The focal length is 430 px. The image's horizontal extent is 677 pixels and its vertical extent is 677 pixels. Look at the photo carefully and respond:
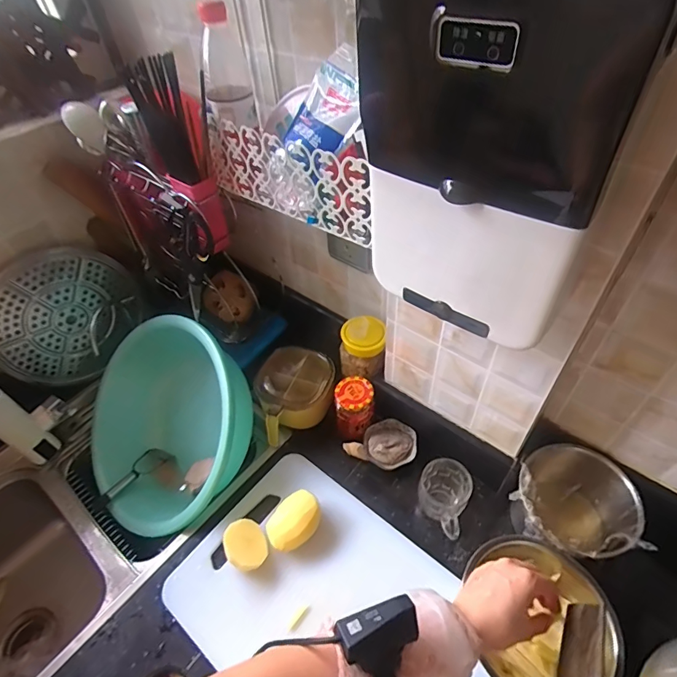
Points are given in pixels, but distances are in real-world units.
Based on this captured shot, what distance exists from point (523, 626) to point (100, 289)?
34.95 inches

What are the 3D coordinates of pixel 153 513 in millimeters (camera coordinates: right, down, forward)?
(-343, 324, 793)

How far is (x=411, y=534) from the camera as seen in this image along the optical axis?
0.685 m

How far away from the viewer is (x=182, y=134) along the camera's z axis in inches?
24.68

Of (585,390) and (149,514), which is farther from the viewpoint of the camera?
(149,514)

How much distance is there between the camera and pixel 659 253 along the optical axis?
434 millimetres

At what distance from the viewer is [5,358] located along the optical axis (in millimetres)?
764

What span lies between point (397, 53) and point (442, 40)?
7.9 centimetres

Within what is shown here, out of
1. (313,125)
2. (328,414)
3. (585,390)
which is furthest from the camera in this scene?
(328,414)

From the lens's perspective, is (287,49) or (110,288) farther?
(110,288)

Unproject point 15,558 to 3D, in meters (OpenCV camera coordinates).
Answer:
(-0.656, 0.447, 0.870)

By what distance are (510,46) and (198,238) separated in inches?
20.12

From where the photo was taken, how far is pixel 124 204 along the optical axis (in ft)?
2.418

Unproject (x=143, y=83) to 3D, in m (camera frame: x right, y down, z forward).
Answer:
(-0.242, -0.317, 0.532)

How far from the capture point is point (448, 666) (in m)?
0.388

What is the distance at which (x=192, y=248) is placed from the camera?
668 mm

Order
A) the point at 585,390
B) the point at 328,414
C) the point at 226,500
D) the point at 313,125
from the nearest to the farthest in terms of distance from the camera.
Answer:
the point at 313,125 < the point at 585,390 < the point at 226,500 < the point at 328,414

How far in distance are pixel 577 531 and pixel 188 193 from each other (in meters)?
0.798

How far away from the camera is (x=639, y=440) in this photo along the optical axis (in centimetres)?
58.7

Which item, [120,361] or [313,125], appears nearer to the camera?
[313,125]

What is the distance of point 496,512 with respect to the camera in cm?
69.6

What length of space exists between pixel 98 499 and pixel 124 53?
80.9cm

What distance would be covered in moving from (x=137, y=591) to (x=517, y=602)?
54.0 cm
